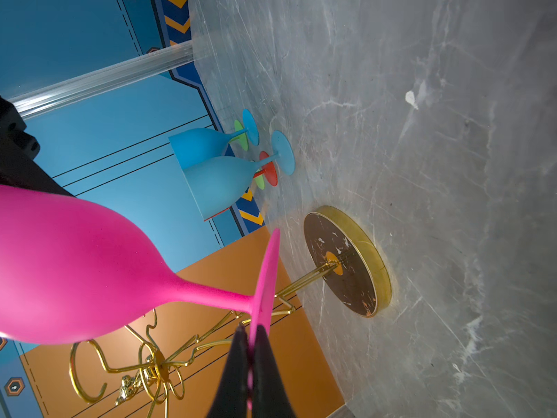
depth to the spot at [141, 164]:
687 mm.
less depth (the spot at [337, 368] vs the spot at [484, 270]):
The spot at [484, 270].
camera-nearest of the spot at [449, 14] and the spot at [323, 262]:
The spot at [449, 14].
